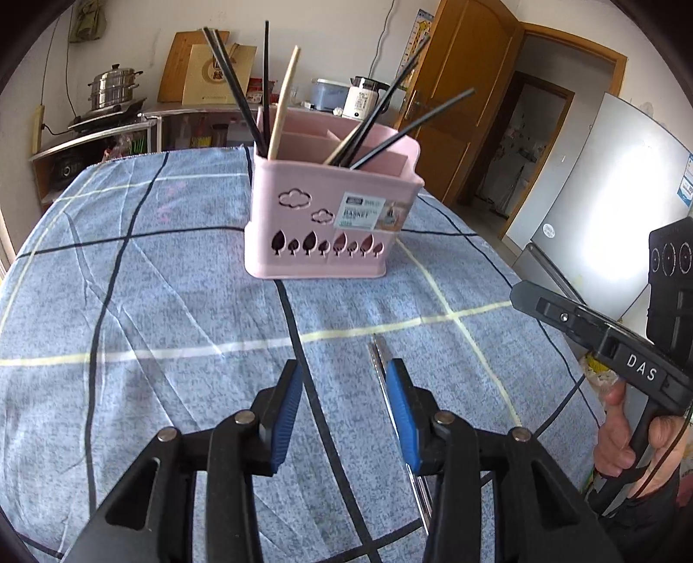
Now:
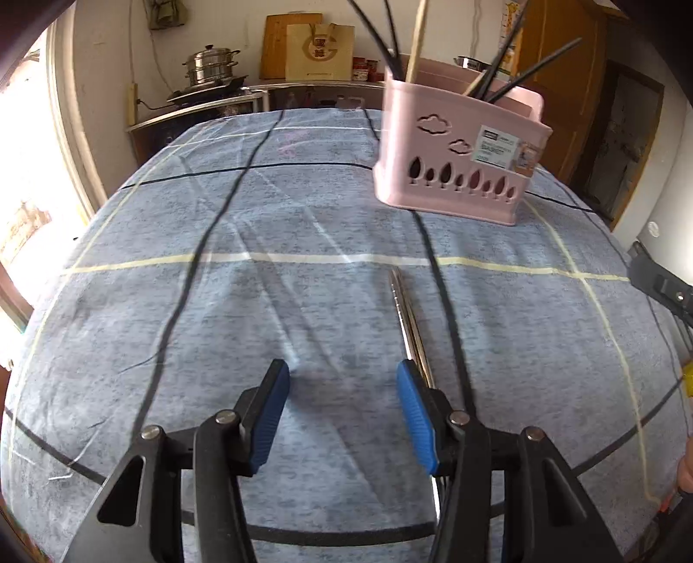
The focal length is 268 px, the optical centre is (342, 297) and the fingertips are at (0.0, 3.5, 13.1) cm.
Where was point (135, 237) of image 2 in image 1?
[38, 326]
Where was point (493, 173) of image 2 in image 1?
[359, 234]
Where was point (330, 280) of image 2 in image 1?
[205, 374]
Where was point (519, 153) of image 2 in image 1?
[386, 212]
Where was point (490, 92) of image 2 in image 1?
[362, 147]
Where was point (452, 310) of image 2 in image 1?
[315, 388]
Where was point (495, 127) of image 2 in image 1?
[359, 193]
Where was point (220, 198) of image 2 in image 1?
[104, 281]
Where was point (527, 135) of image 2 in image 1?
[395, 194]
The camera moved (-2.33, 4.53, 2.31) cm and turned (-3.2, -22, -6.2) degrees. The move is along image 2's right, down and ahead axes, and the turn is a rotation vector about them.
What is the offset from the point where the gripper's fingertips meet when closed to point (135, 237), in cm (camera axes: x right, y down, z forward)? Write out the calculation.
In image 1: (38, 326)
Lens distortion: too large to triangulate
Estimated depth ≈ 18.3 cm
Right of the camera ≈ -18.7 cm
Down from the camera ≈ -5.5 cm
From the fingertips = (right, down, depth) − fingertips = (-18.7, -5.5, 18.3) − (0.0, 3.5, 13.1) = (-18.7, -9.0, 5.2) cm
Between the fingers? no
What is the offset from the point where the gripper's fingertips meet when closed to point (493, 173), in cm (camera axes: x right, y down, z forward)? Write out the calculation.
In image 1: (359, 234)
Lens distortion: too large to triangulate
Estimated depth ≈ 18.5 cm
Right of the camera ≈ 13.1 cm
Down from the camera ≈ -10.8 cm
From the fingertips = (right, down, depth) − fingertips = (13.1, -10.8, 18.5) − (0.0, 3.5, 13.1) = (13.1, -14.3, 5.4) cm
Between the fingers? no
